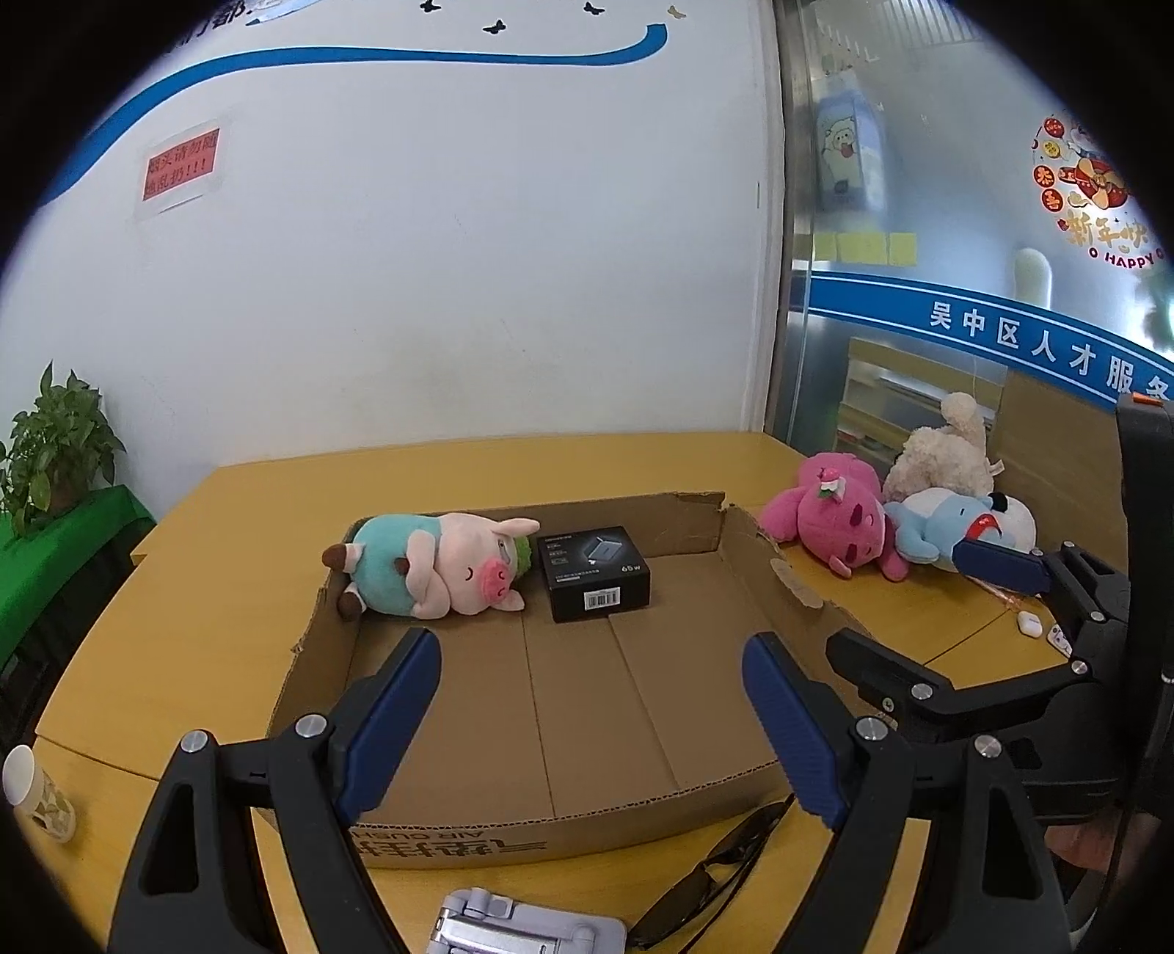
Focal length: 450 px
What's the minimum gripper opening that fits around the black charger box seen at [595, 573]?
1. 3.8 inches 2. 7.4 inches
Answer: 1
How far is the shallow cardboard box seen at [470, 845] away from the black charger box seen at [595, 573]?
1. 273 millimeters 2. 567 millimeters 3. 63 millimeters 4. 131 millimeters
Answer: 1
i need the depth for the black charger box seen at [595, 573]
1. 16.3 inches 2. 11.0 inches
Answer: 1
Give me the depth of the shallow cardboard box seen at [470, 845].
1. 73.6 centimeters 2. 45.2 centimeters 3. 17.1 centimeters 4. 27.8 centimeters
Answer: 3
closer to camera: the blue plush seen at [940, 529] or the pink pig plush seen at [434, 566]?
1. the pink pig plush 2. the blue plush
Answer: 1
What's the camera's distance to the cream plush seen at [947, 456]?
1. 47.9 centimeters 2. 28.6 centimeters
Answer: 1
